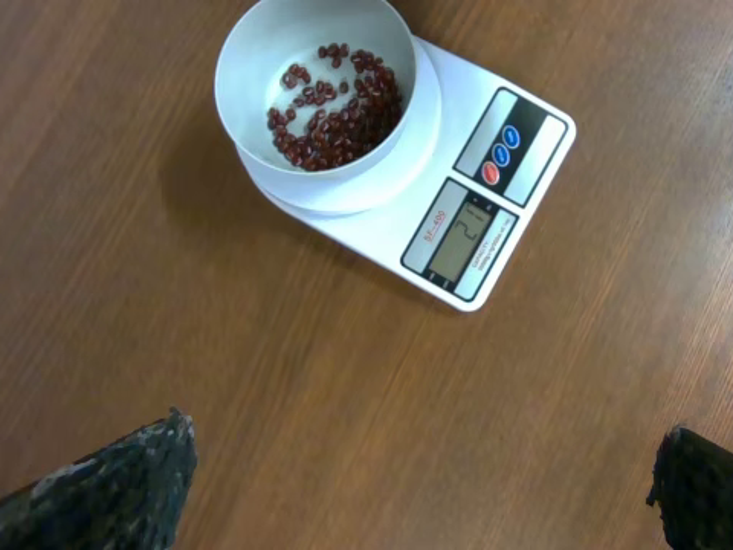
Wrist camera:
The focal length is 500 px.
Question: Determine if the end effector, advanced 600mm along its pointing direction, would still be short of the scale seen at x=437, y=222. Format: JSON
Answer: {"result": false}

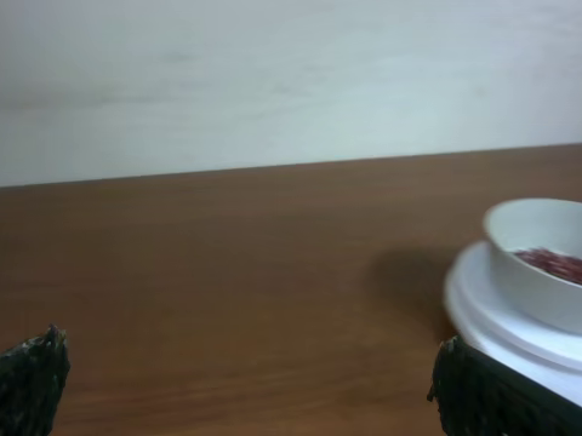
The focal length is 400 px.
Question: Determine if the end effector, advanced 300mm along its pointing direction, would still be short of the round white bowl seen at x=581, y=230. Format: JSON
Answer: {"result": false}

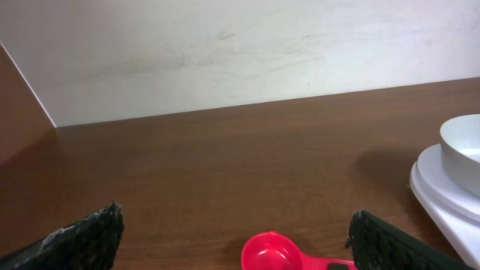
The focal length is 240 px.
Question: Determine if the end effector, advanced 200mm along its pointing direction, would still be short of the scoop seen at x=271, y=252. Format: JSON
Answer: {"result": false}

